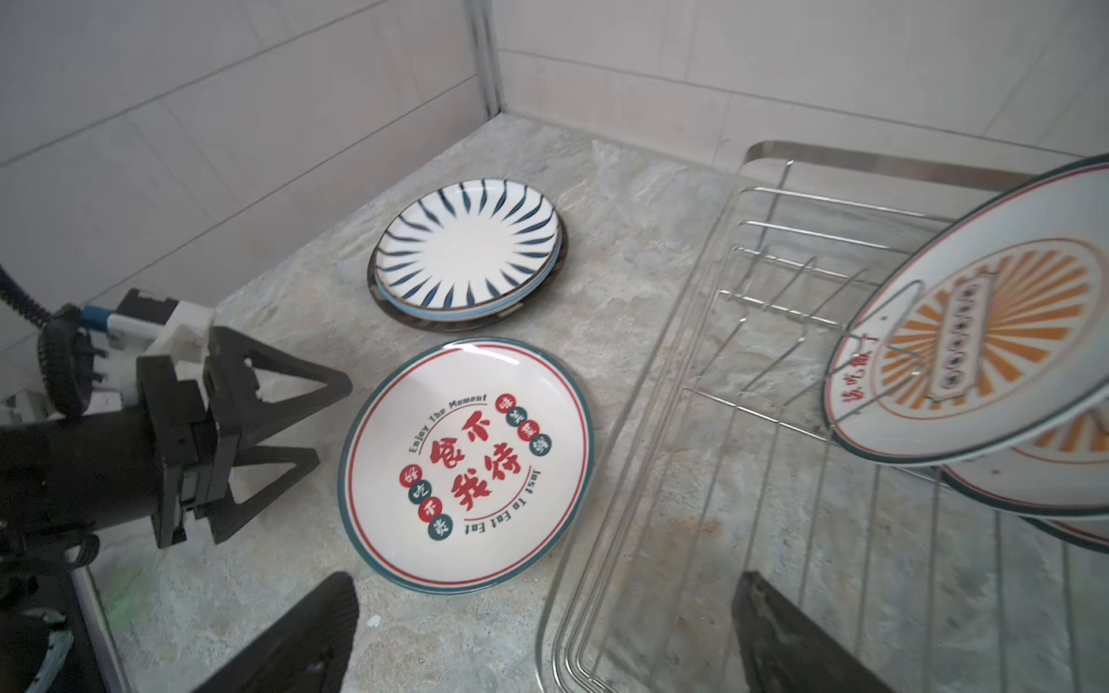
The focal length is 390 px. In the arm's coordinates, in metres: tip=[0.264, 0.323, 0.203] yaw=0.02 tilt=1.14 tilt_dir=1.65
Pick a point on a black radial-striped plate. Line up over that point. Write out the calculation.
Black radial-striped plate: at (468, 257)
Spot straight below the gripper: (569, 661)
Error right in the picture ≈ -0.084 m
Error up in the picture ≈ 0.334 m
Picture right, in the arm's axes = (cos(yaw), sin(yaw)) = (cos(0.02), sin(0.02)) = (1.000, 0.020)
Picture up, in the arm's axes = (-sin(yaw), cos(yaw)) = (-0.020, 1.000)
Move = error right × picture right + error up × picture up = -0.084 × (1.000, 0.020) + 0.334 × (-0.020, 1.000) = (-0.091, 0.332) m
Target = tip + move = (0.264, 0.323) + (-0.091, 0.332) = (0.173, 0.655) m
Length of the move = √((-0.091)² + 0.332²) = 0.344 m
Lined up already (within 0.02 m)? 0.344 ≥ 0.02, so no
